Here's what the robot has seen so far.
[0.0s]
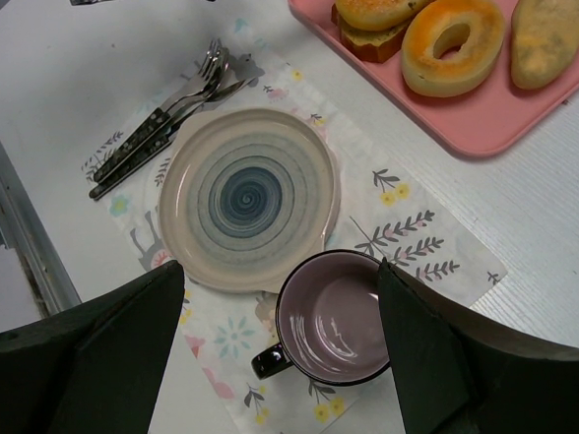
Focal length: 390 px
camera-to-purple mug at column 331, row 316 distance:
0.321 m
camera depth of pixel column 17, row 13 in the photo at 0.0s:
0.615 m
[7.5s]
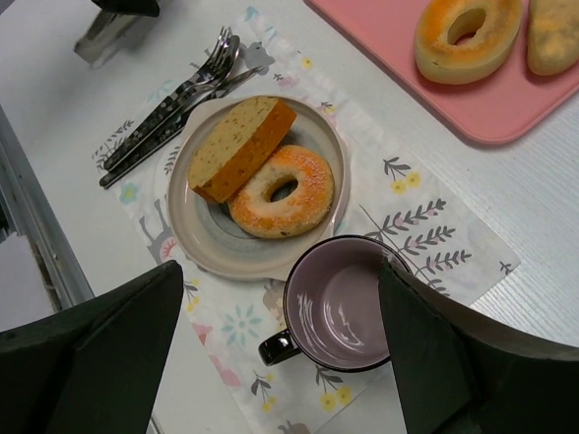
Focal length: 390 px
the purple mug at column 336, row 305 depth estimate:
0.316 m
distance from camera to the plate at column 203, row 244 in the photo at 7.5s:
0.384 m
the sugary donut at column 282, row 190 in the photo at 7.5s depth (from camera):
0.355 m
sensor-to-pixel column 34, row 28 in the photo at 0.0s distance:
0.591 m
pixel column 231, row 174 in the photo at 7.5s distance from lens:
0.328 m
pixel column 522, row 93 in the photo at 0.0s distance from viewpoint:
0.335 m
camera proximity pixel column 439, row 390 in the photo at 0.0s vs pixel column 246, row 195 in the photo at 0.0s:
pixel column 439, row 390 in the photo at 0.0s
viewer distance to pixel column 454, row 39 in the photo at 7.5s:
0.345 m
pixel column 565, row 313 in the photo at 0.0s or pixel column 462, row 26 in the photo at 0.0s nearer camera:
pixel column 565, row 313 in the photo at 0.0s
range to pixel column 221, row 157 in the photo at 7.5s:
0.347 m
